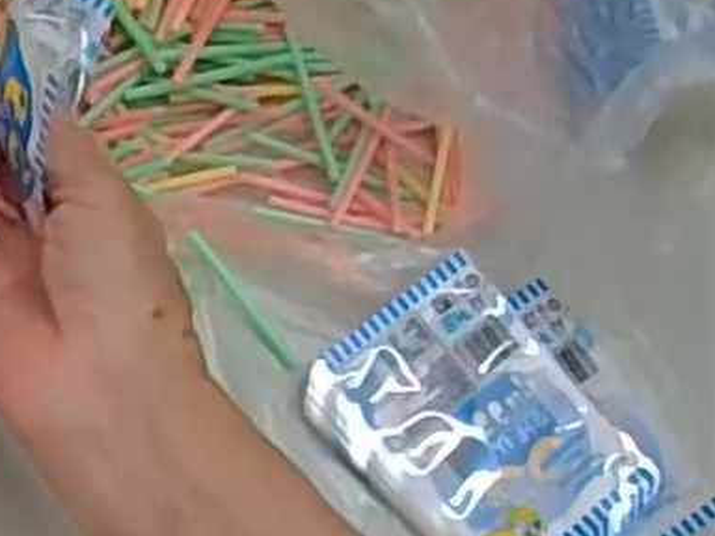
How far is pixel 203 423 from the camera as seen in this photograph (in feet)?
1.049

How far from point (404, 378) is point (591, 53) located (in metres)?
0.128

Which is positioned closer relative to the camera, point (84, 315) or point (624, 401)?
point (84, 315)

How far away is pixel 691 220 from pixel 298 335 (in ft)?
0.468

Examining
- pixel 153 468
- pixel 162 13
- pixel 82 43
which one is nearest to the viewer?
pixel 153 468

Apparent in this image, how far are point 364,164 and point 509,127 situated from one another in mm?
68

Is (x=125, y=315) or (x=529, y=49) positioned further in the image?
(x=529, y=49)

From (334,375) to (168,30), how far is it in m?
0.144

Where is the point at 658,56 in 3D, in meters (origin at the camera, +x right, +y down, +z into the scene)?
(0.102, -0.072, 0.413)

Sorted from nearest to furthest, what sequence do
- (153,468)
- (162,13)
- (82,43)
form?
(153,468)
(82,43)
(162,13)

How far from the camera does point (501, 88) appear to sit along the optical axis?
39.9 cm

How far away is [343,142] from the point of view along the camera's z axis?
45.2 cm

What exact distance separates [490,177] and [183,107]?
0.119 meters

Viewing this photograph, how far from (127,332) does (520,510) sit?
0.519 ft

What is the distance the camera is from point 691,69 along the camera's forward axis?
41.9 cm

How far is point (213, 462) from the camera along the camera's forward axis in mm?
316

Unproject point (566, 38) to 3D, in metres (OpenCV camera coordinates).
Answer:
(0.071, -0.078, 0.413)

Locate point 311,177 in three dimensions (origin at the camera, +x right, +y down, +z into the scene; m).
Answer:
(-0.017, -0.034, 0.449)

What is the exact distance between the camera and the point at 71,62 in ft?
1.298

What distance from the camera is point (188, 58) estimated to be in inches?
17.32

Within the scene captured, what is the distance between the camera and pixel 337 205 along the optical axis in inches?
17.35

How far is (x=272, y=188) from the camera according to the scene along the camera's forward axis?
0.448 meters
